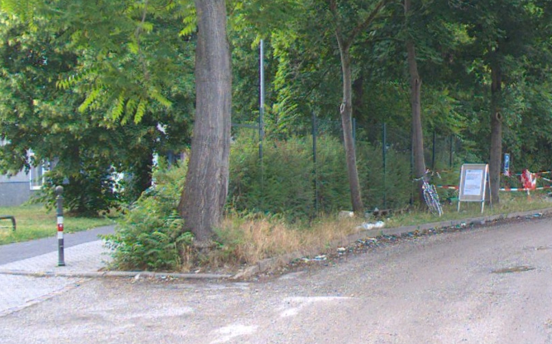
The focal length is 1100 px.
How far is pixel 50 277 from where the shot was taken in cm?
1473

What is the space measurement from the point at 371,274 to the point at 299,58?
8.09 meters

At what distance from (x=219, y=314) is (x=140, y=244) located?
11.9 feet

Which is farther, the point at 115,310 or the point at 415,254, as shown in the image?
the point at 415,254

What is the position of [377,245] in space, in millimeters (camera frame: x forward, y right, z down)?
(18244, 1666, 1156)

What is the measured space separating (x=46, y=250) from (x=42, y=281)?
168 inches

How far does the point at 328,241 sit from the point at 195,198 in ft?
10.6

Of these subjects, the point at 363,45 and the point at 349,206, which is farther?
the point at 363,45

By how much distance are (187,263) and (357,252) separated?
140 inches

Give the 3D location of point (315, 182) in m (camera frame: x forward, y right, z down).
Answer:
(20.43, 0.73, 0.18)

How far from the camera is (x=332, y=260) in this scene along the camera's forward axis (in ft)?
52.5

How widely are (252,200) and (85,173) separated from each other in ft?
52.4

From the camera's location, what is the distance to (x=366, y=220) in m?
20.5

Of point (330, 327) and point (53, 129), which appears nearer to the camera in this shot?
point (330, 327)

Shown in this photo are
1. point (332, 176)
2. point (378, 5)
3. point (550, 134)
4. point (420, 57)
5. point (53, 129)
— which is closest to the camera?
point (332, 176)

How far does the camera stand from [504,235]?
19833mm

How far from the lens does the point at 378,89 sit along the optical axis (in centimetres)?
3118

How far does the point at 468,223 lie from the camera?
76.5 feet

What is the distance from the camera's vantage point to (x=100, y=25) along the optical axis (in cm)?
1486

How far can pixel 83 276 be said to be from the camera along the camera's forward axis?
1450 cm

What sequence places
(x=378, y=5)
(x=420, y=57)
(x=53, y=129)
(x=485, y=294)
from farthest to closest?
(x=53, y=129) → (x=378, y=5) → (x=420, y=57) → (x=485, y=294)

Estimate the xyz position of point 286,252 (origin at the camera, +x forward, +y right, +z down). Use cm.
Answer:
(1538, 15, 106)

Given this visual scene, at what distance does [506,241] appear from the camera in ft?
60.5
